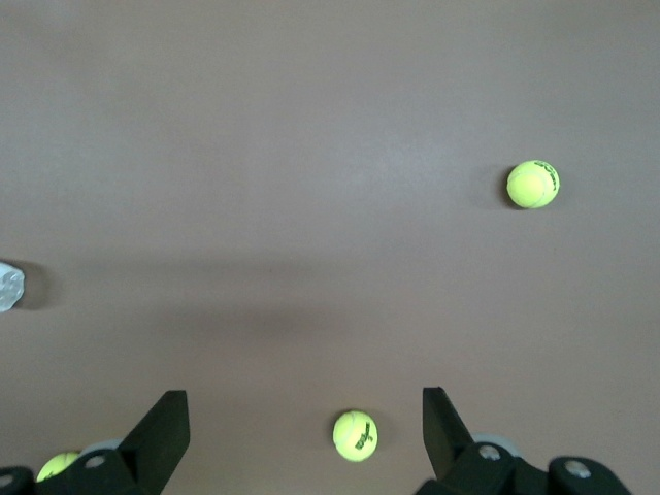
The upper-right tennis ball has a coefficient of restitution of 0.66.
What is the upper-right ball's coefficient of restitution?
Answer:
Its coefficient of restitution is 0.66.
What's the depth to the can at (6, 285)? I need it in cm. Digits only.
Answer:
58.9
Along the viewing direction, how far away is the spot at (625, 116)? I need it in cm. Digits only.
Answer:
58.1
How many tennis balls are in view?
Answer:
There are three tennis balls, one of them partly hidden.
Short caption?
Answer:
Tennis balls on a plain surface
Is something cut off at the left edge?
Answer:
Yes, a pale, shiny object
